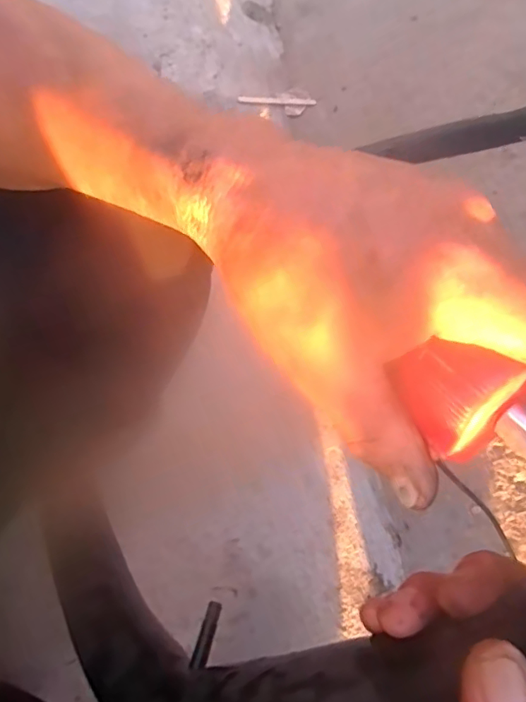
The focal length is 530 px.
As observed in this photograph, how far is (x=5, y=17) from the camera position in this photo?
23.6cm

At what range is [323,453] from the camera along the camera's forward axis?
0.680 metres

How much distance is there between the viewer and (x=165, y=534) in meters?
0.638

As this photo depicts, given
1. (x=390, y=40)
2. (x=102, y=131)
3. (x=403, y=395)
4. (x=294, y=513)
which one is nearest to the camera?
(x=403, y=395)

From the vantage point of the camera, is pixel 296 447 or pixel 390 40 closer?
pixel 296 447

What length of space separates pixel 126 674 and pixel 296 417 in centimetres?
41.9

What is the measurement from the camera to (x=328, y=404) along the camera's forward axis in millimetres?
177

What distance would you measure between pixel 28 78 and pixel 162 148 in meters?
0.084

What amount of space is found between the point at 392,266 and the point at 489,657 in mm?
119

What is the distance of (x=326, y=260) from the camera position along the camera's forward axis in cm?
15.8

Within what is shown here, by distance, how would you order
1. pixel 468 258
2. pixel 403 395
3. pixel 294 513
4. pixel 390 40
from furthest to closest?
pixel 390 40, pixel 294 513, pixel 403 395, pixel 468 258

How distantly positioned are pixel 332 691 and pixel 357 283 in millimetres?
149

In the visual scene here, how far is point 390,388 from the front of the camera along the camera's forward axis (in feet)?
0.577

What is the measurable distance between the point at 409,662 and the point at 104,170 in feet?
0.713

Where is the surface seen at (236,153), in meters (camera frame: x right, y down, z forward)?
(-0.009, -0.067, 0.178)

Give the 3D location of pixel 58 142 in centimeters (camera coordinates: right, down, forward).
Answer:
(-8.3, -8.5, 22.0)

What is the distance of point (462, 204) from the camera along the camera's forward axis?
0.155m

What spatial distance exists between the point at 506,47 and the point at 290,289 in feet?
3.223

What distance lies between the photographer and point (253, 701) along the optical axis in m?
0.215

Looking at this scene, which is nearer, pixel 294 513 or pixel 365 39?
pixel 294 513

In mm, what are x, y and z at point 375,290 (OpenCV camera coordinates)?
(34, -18, 155)

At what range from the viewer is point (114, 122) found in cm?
19.8
